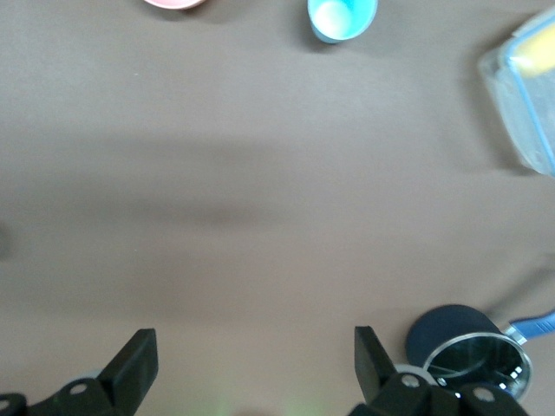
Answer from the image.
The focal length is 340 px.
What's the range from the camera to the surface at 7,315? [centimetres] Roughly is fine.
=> 60
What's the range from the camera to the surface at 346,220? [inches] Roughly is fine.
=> 21
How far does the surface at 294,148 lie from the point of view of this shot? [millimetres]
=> 508
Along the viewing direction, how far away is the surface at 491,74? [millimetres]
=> 453
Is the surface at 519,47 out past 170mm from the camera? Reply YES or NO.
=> YES
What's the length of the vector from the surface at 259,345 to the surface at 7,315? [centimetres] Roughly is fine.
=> 46
